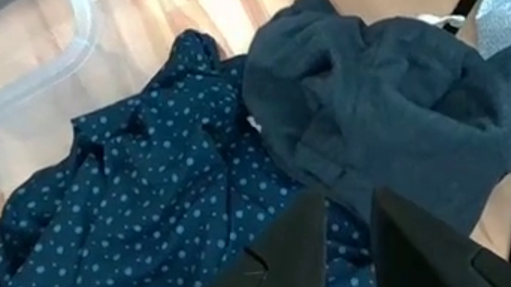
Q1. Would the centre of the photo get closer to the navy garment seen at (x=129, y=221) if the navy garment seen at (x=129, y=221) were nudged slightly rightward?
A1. Yes.

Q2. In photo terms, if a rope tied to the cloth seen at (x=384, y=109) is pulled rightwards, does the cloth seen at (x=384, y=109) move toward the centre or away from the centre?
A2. Away from the centre.

